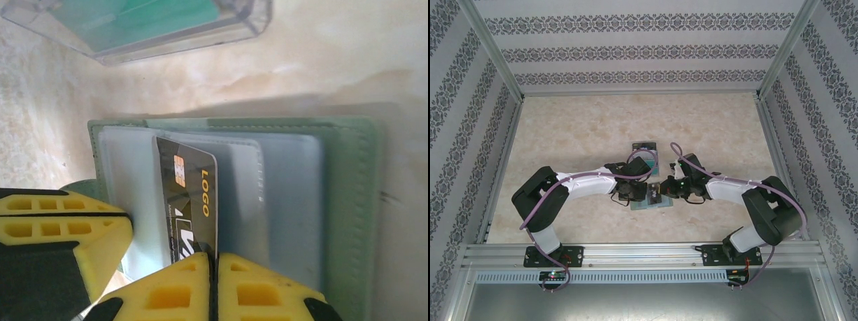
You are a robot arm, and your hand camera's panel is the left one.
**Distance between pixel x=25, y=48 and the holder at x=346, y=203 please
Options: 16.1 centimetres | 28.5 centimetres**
28.5 centimetres

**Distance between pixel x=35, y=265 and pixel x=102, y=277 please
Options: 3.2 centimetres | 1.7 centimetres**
3.2 centimetres

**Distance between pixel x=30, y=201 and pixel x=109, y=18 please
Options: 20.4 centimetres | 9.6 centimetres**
9.6 centimetres

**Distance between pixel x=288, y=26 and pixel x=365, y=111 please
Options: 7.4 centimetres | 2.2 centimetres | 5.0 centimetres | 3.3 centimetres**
3.3 centimetres

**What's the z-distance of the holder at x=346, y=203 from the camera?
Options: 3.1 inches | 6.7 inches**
3.1 inches

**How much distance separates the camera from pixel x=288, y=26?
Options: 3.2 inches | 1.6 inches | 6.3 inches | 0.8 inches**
3.2 inches

